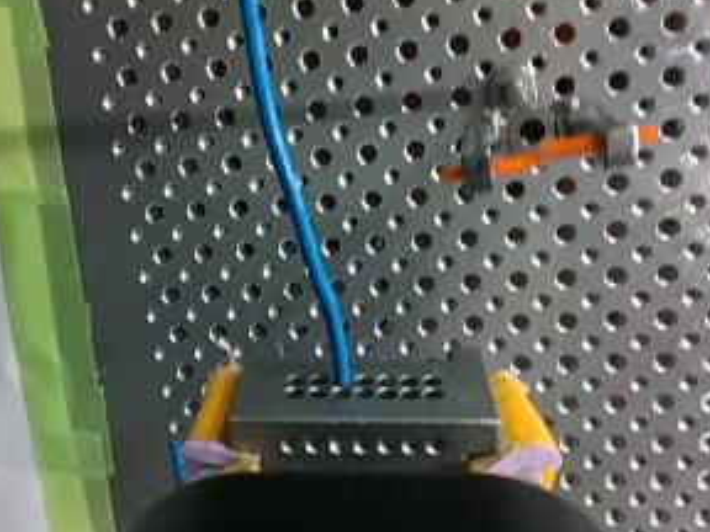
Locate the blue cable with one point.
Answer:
[287, 190]

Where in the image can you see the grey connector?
[366, 415]

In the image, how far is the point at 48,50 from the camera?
32.3 centimetres

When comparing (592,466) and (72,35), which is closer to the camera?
(72,35)

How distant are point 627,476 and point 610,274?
0.320 ft

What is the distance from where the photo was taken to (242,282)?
342 millimetres

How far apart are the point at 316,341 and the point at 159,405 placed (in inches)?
3.57

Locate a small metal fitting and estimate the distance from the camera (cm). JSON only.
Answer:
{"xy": [550, 151], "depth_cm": 14.6}

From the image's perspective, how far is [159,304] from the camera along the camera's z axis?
35.3cm

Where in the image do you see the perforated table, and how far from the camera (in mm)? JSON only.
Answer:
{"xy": [693, 375], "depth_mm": 322}

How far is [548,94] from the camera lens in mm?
296

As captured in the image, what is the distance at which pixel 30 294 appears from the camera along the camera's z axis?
0.363 metres

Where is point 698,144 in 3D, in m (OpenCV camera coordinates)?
(0.135, -0.048, 0.293)

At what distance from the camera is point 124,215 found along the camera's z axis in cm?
34.2

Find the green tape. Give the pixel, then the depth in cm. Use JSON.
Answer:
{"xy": [16, 215], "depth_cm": 35.1}

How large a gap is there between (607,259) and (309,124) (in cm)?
13.8

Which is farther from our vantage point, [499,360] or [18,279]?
[18,279]

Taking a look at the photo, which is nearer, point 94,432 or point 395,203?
point 395,203

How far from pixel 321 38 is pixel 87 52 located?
10.2 cm

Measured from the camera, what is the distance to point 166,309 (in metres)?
0.353

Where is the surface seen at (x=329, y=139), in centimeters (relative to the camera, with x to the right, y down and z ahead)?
(-1.1, -5.4, 31.6)

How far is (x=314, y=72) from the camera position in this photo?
0.308 meters
